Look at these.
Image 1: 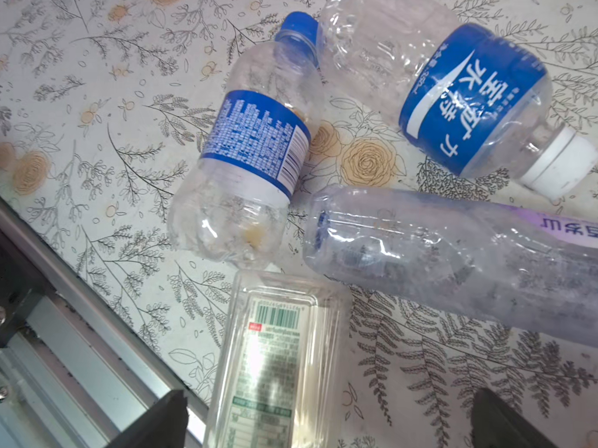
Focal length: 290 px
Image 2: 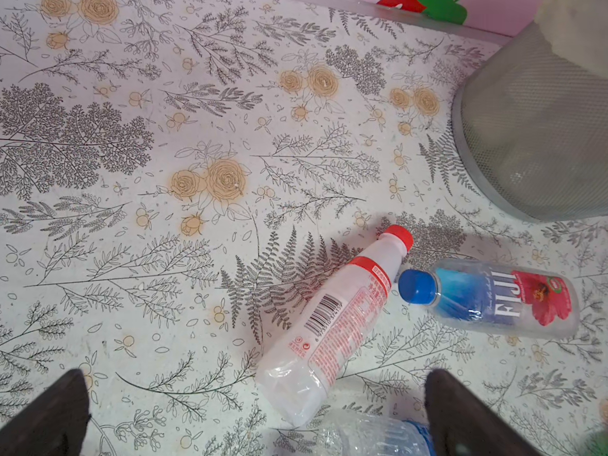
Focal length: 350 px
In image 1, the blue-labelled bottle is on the right.
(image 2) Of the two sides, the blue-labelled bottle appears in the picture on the right.
